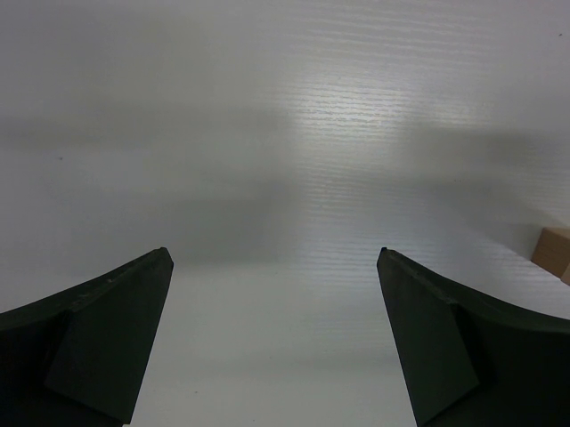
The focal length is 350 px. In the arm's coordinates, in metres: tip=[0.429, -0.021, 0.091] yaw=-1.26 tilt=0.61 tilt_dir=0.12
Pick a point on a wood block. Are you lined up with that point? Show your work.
Wood block: at (550, 255)
Spot straight below the gripper: (261, 209)
Offset right in the picture: about 0.209 m
Offset up in the picture: about -0.041 m
Picture right, in the arm's axes = (cos(yaw), sin(yaw)) = (cos(-1.26), sin(-1.26)) = (0.306, -0.952)
Picture up, in the arm's axes = (-sin(yaw), cos(yaw)) = (0.952, 0.306)
Move = offset right * picture right + offset up * picture up = 0.209 * (0.306, -0.952) + (-0.041) * (0.952, 0.306) = (0.025, -0.212) m
Goal = tip + move = (0.429, -0.021) + (0.025, -0.212) = (0.454, -0.233) m
Length of the move = sqrt(0.025^2 + (-0.212)^2) = 0.213 m
Lined up (within 0.02 m)? 0.213 >= 0.02, so no
